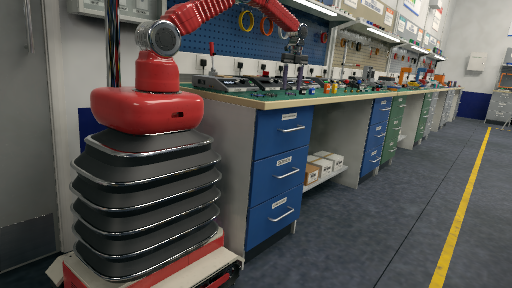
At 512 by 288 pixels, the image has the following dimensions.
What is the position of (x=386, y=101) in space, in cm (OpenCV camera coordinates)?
(113.3, -36.9, 270.6)

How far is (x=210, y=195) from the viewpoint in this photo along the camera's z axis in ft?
4.108

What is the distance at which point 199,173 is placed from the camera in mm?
1179

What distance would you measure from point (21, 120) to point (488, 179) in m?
3.947

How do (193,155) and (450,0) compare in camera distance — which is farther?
(450,0)

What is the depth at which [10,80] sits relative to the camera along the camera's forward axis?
3.954ft

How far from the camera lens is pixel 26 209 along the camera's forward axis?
134.9cm

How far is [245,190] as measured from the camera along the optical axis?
1400 mm

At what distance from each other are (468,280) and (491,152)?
3.817 m

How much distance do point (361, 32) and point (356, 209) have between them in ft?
7.767

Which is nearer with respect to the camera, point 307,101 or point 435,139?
point 307,101

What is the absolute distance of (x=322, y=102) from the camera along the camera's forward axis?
165.9 cm

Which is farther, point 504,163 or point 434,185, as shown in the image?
point 504,163

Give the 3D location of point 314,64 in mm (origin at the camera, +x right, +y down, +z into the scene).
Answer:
(562, -763, 2994)

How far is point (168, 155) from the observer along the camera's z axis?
3.444 ft

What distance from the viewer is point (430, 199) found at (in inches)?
101.57

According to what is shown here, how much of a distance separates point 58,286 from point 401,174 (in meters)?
2.988

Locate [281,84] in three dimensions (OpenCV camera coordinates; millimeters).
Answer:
(152, -355, 1861)

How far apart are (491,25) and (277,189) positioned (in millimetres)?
9206

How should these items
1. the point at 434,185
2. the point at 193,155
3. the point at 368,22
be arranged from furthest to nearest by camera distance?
the point at 368,22 > the point at 434,185 > the point at 193,155

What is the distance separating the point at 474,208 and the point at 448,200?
0.183 meters

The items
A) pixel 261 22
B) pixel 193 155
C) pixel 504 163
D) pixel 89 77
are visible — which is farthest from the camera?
pixel 504 163

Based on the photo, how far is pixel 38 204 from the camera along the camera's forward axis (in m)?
1.382
